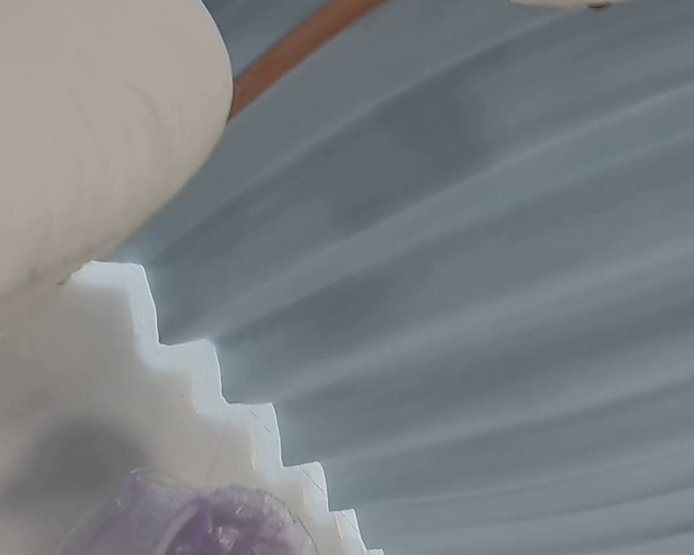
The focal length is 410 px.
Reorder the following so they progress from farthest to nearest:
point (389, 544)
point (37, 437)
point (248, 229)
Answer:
point (389, 544), point (248, 229), point (37, 437)

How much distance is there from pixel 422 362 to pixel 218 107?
57.8 cm

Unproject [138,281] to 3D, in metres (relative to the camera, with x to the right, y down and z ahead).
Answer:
(-0.363, -0.007, 0.676)

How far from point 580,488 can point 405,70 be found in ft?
2.666

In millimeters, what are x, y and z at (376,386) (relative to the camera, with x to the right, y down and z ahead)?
(58, 193, 742)

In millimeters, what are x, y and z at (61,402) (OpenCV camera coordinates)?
(-379, 151, 444)

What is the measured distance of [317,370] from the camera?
0.652m

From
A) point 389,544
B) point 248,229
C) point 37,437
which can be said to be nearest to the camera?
point 37,437

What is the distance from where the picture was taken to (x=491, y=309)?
555 millimetres

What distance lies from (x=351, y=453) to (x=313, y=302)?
1.001 ft

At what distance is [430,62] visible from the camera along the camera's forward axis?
497 millimetres

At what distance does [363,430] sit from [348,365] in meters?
0.154

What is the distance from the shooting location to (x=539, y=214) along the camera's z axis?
1.828ft

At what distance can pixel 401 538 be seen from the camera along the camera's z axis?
960 mm

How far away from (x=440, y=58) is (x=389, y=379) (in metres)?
0.501

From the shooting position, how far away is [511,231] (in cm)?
56.7

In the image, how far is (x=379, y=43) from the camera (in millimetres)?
454

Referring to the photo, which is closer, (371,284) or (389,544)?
(371,284)

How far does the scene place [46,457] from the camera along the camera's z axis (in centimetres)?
38.5

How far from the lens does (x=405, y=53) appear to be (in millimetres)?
477

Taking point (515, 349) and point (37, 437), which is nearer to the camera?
point (37, 437)

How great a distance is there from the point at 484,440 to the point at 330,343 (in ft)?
1.323
